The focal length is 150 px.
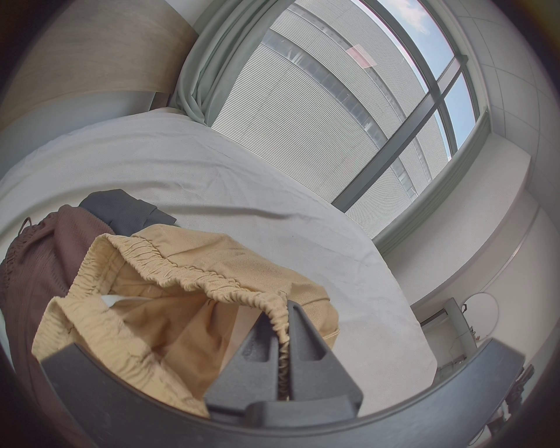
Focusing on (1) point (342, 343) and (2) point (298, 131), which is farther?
(2) point (298, 131)

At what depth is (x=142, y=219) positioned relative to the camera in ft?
0.523

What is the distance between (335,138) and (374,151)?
1.459 feet

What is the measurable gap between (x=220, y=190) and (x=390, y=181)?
156.5cm

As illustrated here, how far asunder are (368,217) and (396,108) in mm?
1122

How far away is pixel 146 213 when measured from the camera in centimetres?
16.9

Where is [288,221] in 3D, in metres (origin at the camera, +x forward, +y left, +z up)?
(0.524, -0.031, 0.009)

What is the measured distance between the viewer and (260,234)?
38.2cm

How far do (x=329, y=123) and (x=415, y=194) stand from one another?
1.367 meters

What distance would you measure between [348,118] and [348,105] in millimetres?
103

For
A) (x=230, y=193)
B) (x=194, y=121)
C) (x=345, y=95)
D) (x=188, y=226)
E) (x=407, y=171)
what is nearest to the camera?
(x=188, y=226)

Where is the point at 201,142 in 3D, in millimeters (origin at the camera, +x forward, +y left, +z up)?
(557, 335, 350)

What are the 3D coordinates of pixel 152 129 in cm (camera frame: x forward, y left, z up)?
(38.8, 45.9, 34.5)

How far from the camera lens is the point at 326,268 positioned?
464mm

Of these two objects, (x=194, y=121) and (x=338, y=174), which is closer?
(x=194, y=121)

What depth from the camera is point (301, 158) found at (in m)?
1.151

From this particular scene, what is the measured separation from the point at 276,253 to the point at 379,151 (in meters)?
1.455

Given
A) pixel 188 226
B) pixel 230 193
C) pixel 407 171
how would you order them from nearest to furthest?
pixel 188 226
pixel 230 193
pixel 407 171

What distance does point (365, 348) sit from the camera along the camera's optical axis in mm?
298

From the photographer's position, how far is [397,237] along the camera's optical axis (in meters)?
1.588

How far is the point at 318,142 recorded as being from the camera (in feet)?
3.541

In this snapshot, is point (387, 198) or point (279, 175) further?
point (387, 198)

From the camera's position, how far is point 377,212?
58.25 inches
